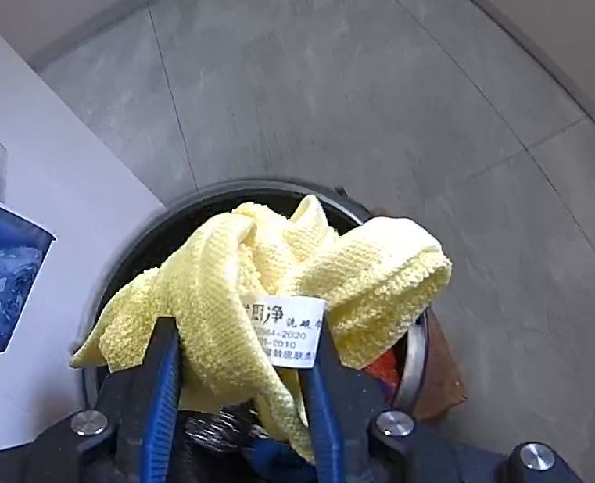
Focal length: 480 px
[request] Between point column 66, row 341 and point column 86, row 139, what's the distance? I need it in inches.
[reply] 18.1
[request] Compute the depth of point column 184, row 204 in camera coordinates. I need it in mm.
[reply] 369
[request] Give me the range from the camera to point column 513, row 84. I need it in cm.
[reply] 112.2
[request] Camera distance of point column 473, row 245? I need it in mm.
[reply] 992
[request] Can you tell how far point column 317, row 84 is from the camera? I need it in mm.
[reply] 1295
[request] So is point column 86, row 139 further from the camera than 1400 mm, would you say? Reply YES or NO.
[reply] NO.
